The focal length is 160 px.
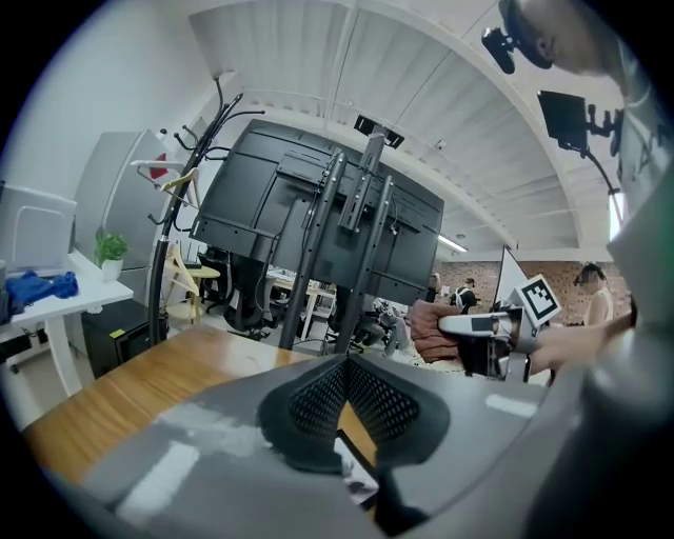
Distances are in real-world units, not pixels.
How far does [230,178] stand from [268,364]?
0.747 m

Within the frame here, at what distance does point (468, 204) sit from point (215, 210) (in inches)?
118.54

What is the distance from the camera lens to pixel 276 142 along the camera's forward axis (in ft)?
1.937

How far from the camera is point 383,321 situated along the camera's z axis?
2.509 meters

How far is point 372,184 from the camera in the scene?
23.75 inches

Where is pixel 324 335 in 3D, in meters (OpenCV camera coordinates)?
(-0.227, 1.015, 2.464)

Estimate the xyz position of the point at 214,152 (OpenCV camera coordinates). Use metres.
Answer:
(-1.629, -1.583, 1.454)

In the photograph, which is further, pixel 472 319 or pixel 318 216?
pixel 318 216

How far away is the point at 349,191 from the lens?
58.2 cm

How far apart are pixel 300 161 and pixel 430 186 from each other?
96.69 inches

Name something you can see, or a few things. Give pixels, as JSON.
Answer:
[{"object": "cloth", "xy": [42, 287]}]

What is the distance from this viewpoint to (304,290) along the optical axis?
1.707 ft

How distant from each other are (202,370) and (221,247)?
44.4 cm

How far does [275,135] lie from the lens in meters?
0.589

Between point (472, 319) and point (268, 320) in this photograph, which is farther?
point (268, 320)

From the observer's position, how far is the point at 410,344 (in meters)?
2.154

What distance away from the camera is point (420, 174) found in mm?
1818

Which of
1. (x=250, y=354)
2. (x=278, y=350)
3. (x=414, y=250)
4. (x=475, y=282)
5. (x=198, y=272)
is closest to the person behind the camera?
(x=250, y=354)
